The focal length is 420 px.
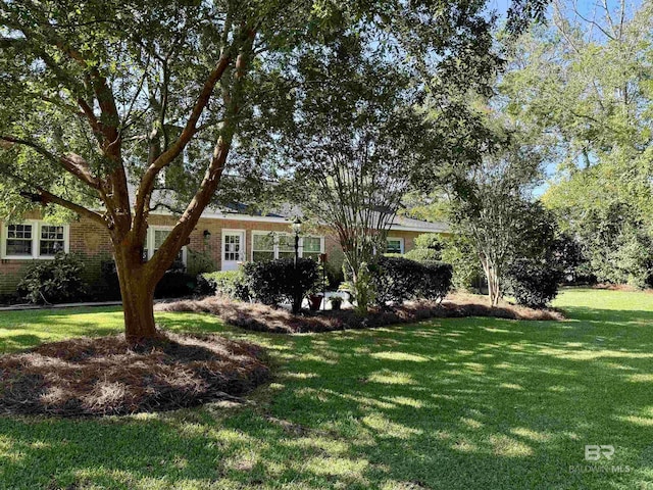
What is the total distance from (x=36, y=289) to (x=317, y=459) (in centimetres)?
1199

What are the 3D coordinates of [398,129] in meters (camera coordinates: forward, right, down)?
(8.49, 1.45, -2.33)

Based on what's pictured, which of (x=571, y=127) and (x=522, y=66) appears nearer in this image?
(x=571, y=127)

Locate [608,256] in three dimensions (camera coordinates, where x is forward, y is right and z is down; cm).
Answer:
(2269, 1517, 63)

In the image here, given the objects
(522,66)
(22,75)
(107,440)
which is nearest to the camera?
(107,440)

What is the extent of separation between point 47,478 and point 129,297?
365cm

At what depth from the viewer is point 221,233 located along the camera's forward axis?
16.8m

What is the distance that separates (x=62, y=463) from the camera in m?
3.16

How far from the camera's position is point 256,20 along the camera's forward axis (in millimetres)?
5008

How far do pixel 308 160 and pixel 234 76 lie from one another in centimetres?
338

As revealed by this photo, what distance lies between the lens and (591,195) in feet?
47.1

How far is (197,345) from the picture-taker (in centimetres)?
648

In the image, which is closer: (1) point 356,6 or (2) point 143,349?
(1) point 356,6

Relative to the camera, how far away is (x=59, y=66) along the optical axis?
5.56 metres

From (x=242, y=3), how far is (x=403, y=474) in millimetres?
5212

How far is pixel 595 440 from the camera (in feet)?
12.3

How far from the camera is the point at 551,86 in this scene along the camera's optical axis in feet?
40.6

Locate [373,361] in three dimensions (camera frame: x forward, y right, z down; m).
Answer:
(6.62, 0.74, 1.83)

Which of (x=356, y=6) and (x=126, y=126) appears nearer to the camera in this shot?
(x=356, y=6)

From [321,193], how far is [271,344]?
3852 millimetres

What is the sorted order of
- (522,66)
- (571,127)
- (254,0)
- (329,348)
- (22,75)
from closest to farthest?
(254,0) → (22,75) → (329,348) → (571,127) → (522,66)

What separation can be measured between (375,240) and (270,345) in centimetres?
410

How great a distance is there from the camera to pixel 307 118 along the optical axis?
7.75 meters
